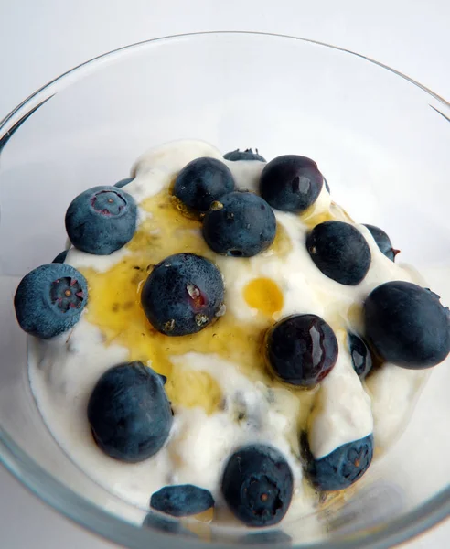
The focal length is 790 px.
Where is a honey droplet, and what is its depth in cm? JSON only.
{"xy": [263, 296], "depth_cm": 14.2}
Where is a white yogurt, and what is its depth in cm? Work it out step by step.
Position in the image: (265, 415)
Edge pixels: (37, 402), (413, 278)
Apparent span = sqrt((413 - 37)**2 + (402 - 278)**2) = 396 px
True span ~ 6.9 cm
Depth = focal length * true span / apparent span = 790 * 6.9 / 396 = 13.8 cm
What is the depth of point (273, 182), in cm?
15.3
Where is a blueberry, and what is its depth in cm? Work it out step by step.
Position in the image: (130, 413)
Edge pixels: (127, 362), (132, 462)
Apparent span = sqrt((132 - 127)**2 + (462 - 362)**2) = 100 px
True span ~ 1.6 cm
Depth = focal length * true span / apparent span = 790 * 1.6 / 100 = 12.6 cm
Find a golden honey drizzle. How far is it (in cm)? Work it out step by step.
Position in the image: (212, 338)
Edge pixels: (126, 248), (302, 427)
Apparent span = sqrt((302 - 126)**2 + (427 - 248)**2) = 251 px
True span ~ 4.4 cm
Depth = focal length * true span / apparent span = 790 * 4.4 / 251 = 13.8 cm
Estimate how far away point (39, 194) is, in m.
0.176
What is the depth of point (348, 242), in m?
0.147
